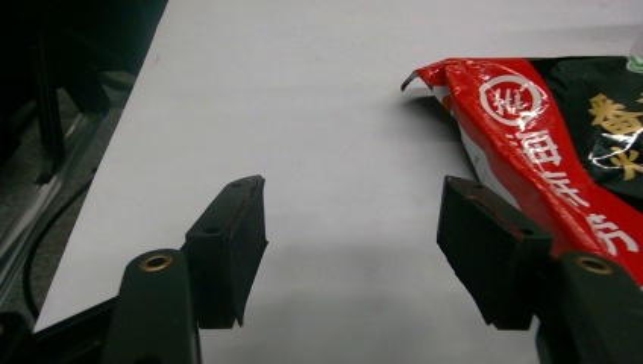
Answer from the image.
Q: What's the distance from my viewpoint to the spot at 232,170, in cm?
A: 15.5
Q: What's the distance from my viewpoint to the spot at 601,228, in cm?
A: 11.0
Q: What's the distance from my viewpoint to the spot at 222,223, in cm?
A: 6.9
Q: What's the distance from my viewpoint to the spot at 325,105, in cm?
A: 18.9
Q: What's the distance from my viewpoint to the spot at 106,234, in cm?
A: 13.1
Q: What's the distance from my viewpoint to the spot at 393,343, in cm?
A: 10.7
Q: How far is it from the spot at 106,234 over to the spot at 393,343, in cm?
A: 11.7
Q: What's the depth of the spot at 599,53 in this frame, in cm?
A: 23.2
